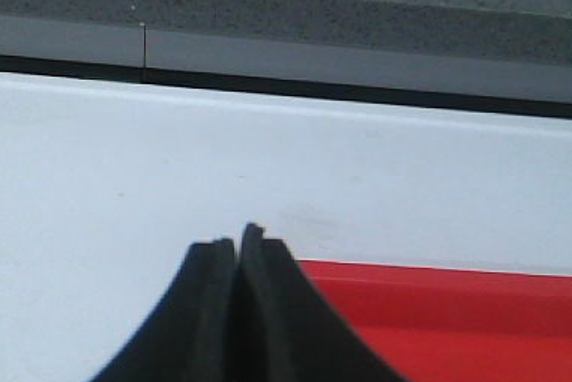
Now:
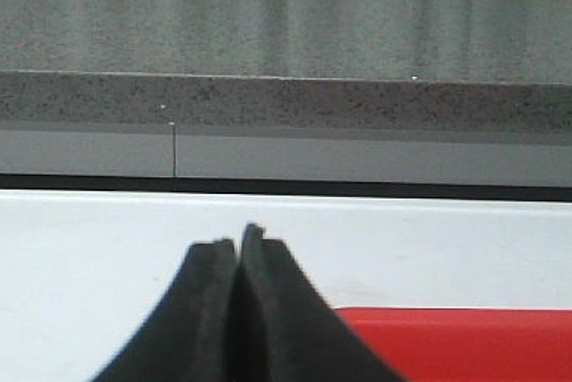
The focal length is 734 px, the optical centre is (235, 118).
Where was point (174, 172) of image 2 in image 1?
[142, 62]
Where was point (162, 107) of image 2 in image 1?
[133, 8]
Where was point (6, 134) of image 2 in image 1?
out of view
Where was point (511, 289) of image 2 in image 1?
[451, 221]
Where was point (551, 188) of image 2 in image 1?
[512, 100]
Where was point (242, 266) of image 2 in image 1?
on the gripper
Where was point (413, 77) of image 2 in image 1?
out of view
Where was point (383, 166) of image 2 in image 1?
[352, 72]
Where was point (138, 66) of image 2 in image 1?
out of view
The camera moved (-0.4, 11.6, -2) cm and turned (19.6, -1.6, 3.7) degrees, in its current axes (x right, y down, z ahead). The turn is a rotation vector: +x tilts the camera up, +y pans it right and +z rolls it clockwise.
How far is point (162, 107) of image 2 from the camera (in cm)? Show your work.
Same point in image 1: (133, 8)
Lens distortion: small
Without the rotation = (133, 8) rotated by (-19.6, 1.6, -3.7) degrees = (154, 268)
Parallax in y = 268 - 107 = 161 px
Pixels from centre = 268 - 118 = 150 px
Depth = (focal length * move down - pixels from centre * move ahead) / parallax = (734 * 11.6 - 150 * (-2)) / 161 = (8514.4 - (-300)) / 161 = 8814.4 / 161 = 54.7 cm
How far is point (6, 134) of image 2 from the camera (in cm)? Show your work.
Same point in image 1: out of view, so can't triangulate
Depth by eye ~ 56.0 cm
